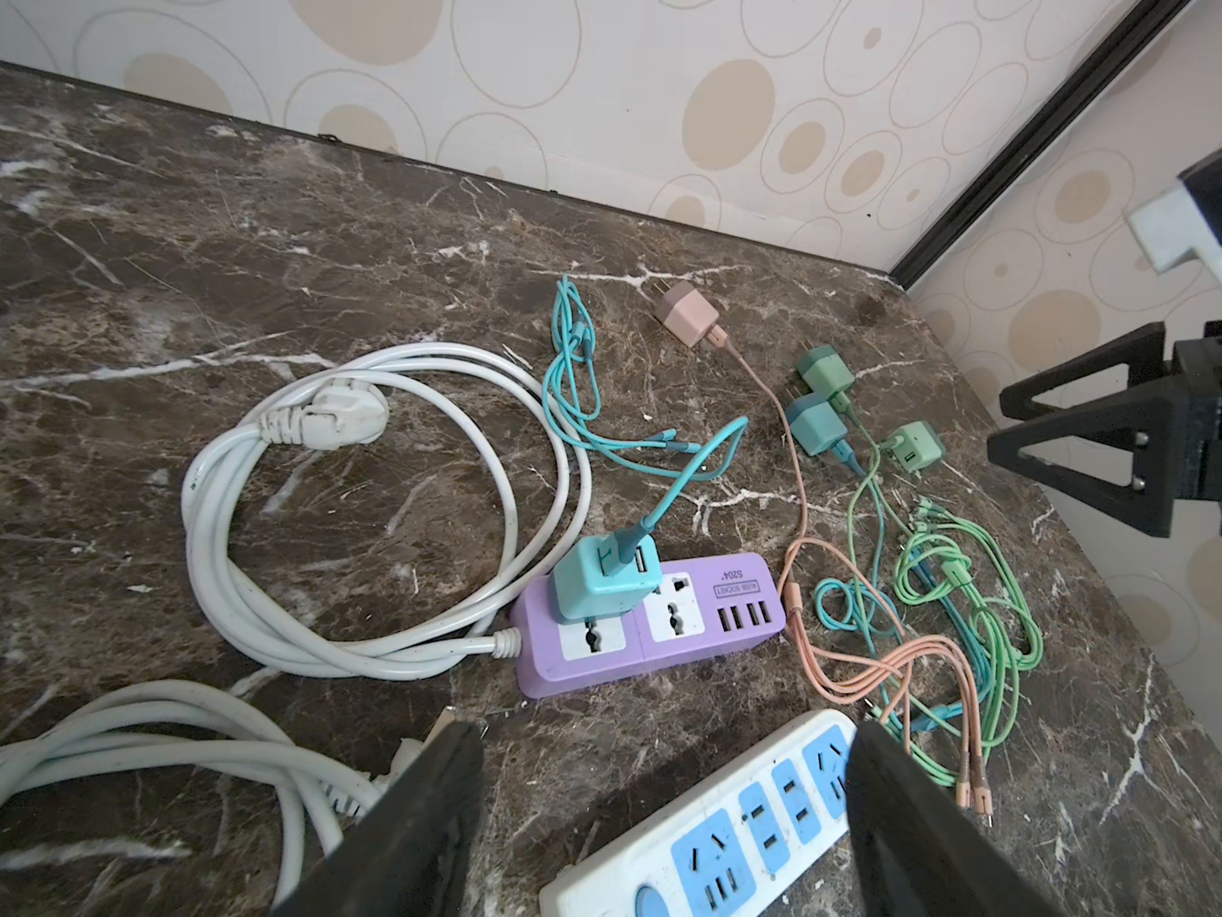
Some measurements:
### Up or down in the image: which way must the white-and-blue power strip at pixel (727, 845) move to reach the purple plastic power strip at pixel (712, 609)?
up

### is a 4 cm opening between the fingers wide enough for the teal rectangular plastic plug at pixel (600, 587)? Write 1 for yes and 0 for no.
0

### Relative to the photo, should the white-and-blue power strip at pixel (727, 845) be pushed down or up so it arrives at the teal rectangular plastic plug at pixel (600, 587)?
up

